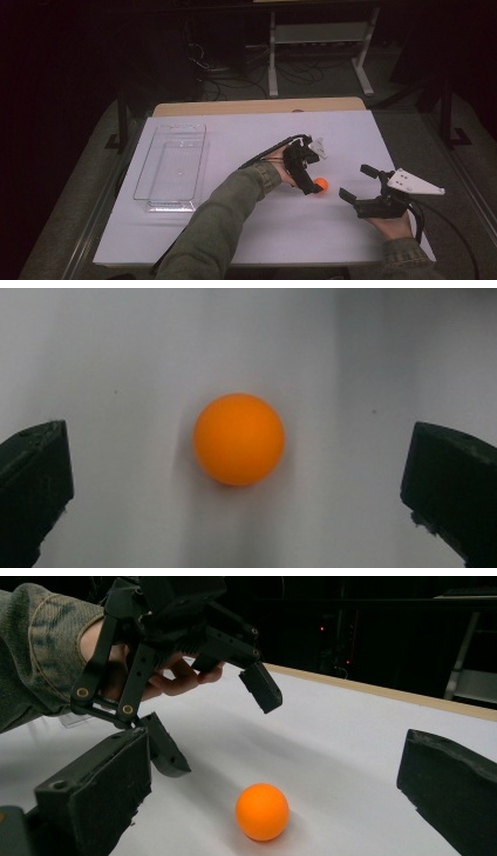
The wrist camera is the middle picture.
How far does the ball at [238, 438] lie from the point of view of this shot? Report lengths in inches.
approx. 5.1 inches
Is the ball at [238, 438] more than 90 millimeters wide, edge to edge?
no
